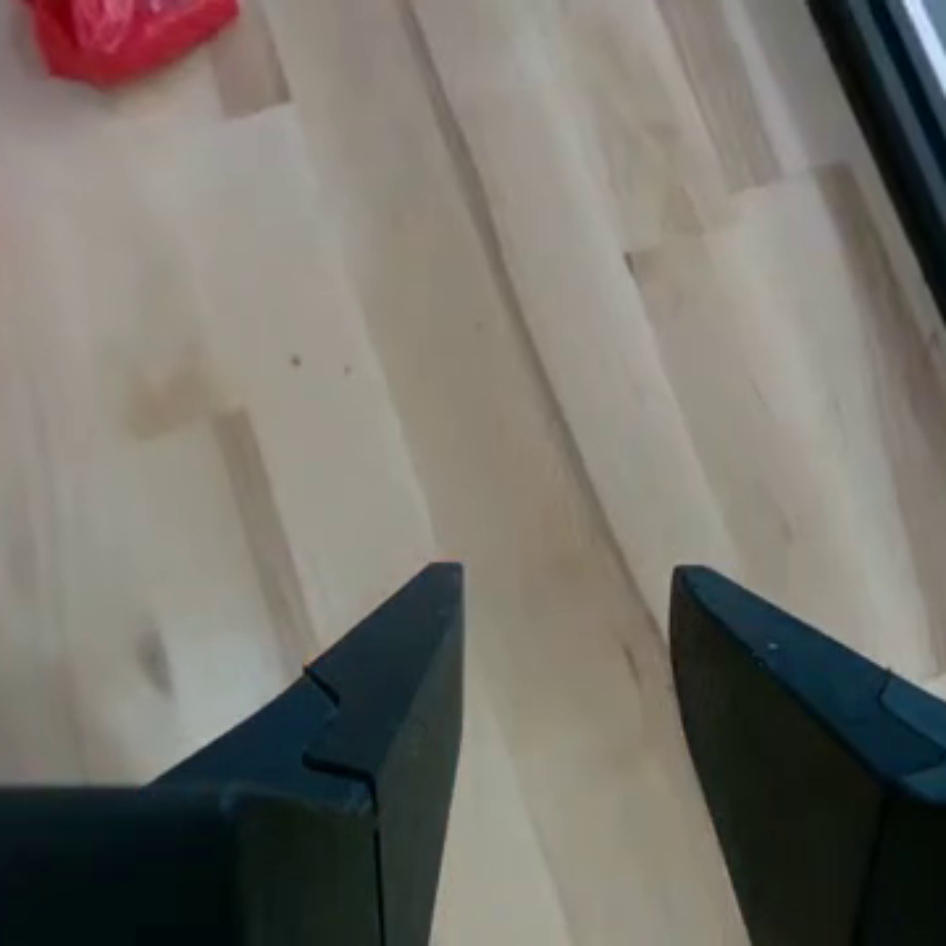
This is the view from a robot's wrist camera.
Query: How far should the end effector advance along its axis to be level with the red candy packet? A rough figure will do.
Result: 20 cm
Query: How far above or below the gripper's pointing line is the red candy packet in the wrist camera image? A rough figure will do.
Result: up 9 cm
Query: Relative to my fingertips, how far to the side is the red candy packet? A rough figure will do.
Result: left 14 cm
